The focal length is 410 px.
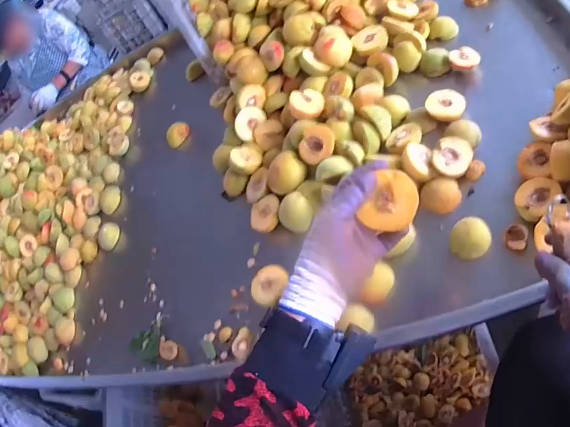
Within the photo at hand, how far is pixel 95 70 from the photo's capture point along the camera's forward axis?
1.668 m

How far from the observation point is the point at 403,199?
1.281 feet

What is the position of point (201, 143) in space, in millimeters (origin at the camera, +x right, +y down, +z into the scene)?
(-204, -160, 961)

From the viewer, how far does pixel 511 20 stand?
26.28 inches

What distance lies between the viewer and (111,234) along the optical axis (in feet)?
2.913

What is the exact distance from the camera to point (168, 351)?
2.166 ft

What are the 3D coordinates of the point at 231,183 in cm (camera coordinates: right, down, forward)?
(-10.0, -5.3, 76.4)

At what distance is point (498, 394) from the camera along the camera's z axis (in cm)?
50.7

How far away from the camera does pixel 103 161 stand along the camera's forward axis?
1.070 m

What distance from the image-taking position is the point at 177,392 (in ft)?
3.132

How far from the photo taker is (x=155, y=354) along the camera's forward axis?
66.6cm

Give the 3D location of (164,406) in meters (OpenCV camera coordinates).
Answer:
(-0.364, 0.515, 1.008)
